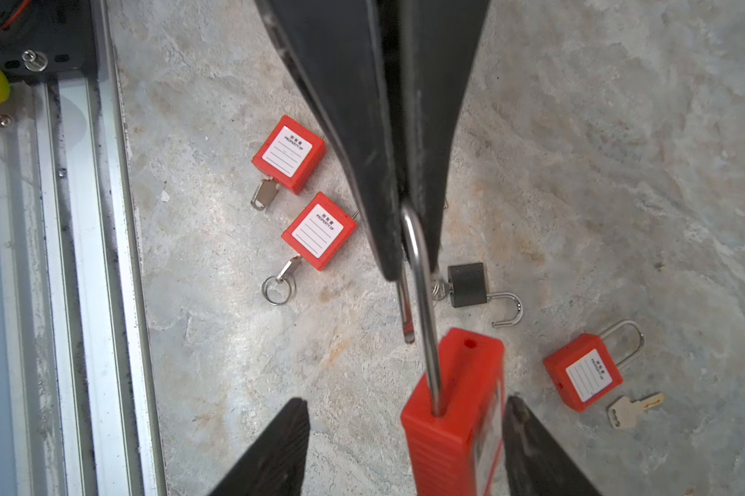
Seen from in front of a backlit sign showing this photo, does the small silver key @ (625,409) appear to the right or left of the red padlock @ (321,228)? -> right
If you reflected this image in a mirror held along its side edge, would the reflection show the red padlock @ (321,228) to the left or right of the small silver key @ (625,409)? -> right
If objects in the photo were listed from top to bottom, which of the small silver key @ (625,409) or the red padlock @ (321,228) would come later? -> the small silver key
